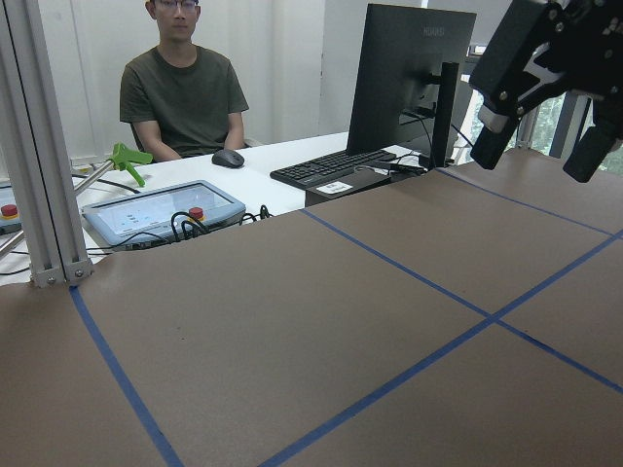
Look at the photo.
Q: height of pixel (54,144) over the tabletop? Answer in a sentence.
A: It's 18.2 centimetres up.
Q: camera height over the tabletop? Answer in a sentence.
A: The camera is at 33.9 centimetres.
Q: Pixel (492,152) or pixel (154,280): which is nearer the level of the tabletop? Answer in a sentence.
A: It's pixel (154,280).
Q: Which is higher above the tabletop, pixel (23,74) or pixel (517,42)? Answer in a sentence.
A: It's pixel (517,42).
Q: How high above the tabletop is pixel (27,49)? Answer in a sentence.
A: It's 28.5 centimetres up.
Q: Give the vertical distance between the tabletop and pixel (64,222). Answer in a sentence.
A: Its height is 8.5 centimetres.
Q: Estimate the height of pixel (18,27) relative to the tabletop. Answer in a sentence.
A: It's 30.6 centimetres up.
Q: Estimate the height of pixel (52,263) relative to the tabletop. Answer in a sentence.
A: Its height is 3.5 centimetres.
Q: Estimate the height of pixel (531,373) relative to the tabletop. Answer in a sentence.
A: Its height is 0.0 centimetres.
